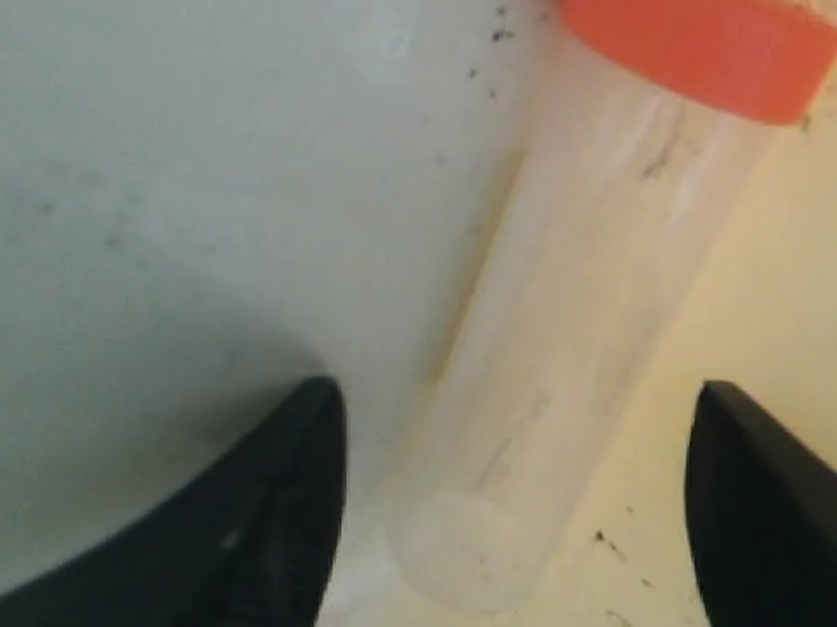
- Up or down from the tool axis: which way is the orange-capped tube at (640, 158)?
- up
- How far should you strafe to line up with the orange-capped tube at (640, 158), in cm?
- 1.8 cm right
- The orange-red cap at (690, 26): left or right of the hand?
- right
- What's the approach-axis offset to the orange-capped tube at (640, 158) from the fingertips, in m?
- 0.021 m
